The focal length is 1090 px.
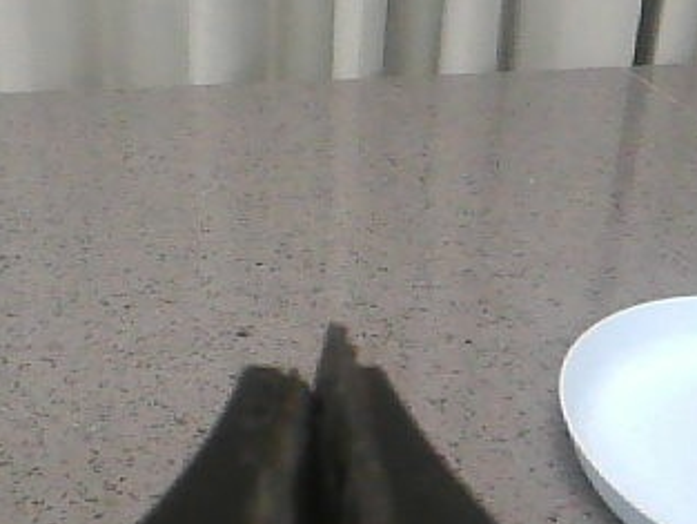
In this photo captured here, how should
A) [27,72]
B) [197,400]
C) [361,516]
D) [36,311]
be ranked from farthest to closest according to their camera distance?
[27,72], [36,311], [197,400], [361,516]

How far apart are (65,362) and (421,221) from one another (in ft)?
0.692

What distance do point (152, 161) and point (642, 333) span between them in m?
0.311

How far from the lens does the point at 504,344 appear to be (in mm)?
474

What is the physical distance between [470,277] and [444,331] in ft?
0.171

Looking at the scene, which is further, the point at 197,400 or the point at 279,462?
the point at 197,400

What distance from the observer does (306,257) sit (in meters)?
0.538

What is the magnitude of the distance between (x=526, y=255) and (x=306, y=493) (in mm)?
454

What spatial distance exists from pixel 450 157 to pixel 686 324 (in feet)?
0.742

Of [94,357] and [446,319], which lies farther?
[446,319]

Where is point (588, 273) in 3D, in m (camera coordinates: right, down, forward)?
(0.116, 0.005, 0.534)

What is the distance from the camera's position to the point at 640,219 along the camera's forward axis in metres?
0.590

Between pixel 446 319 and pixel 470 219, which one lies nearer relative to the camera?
pixel 446 319

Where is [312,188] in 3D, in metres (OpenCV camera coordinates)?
(-0.020, -0.041, 0.611)

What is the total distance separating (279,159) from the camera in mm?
649

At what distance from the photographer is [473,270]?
53.2 centimetres

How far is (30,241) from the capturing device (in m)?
0.542

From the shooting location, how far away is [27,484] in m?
0.383

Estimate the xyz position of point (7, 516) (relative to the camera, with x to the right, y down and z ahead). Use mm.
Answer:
(-114, 84, 369)

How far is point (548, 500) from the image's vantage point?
15.16 inches

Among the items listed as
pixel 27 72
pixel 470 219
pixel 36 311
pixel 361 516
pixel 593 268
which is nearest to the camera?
pixel 361 516

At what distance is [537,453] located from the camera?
16.09 inches

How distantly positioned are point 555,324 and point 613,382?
0.193 ft
